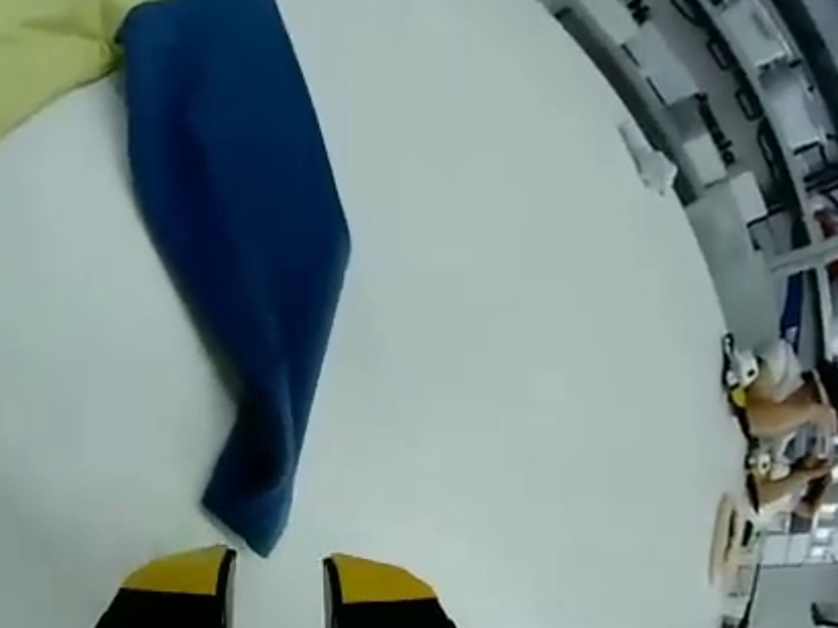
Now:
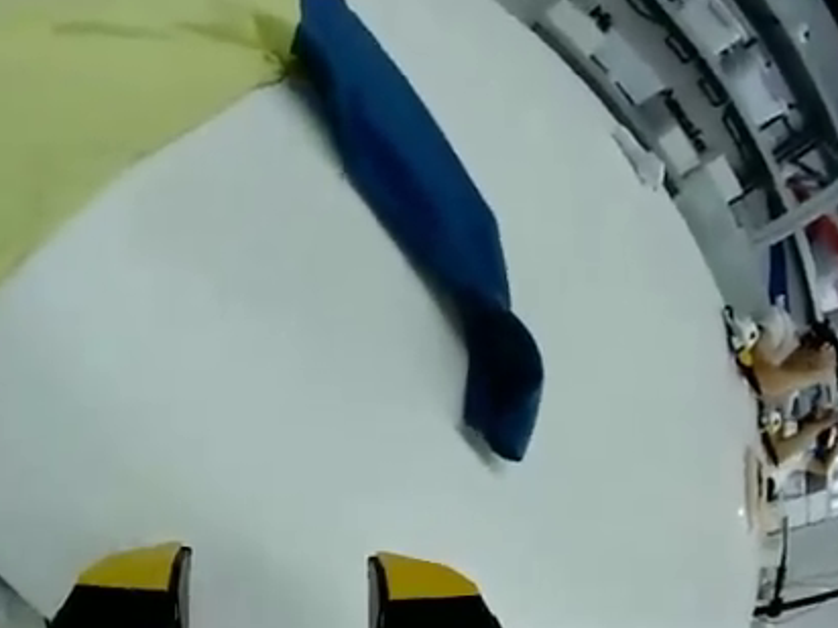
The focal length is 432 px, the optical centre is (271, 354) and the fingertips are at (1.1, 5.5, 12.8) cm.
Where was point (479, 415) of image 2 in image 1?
[219, 498]
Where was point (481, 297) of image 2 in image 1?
[256, 358]
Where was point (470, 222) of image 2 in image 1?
[295, 252]
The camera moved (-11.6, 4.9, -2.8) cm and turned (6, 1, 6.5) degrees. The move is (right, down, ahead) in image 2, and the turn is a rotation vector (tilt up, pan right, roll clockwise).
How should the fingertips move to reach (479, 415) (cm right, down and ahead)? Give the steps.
In image 1: (219, 498)
Lens distortion: too large to triangulate
Estimated depth ≈ 19.0 cm
Right of the camera ≈ 10.0 cm
Down from the camera ≈ 2.9 cm
From the fingertips = (right, down, depth) − fingertips = (10.0, 2.9, 19.0) − (1.1, 5.5, 12.8) = (8.9, -2.6, 6.2) cm
Is that point where the fingertips would close? no
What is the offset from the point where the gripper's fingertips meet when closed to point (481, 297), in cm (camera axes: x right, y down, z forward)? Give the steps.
In image 1: (256, 358)
Lens distortion: too large to triangulate
Estimated depth ≈ 19.8 cm
Right of the camera ≈ 10.6 cm
Down from the camera ≈ -2.9 cm
From the fingertips = (right, down, depth) − fingertips = (10.6, -2.9, 19.8) − (1.1, 5.5, 12.8) = (9.5, -8.4, 7.0) cm
Is that point where the fingertips would close? no
